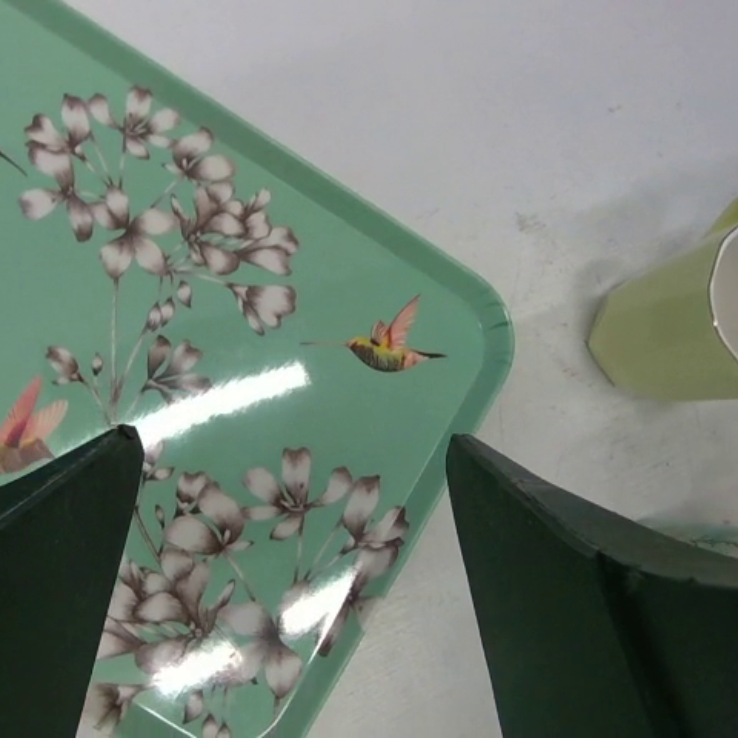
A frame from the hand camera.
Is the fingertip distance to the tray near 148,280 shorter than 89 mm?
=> No
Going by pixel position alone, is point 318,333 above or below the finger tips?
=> Above
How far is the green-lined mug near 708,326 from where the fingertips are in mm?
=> 216 mm
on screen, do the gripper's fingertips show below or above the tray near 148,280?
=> Below
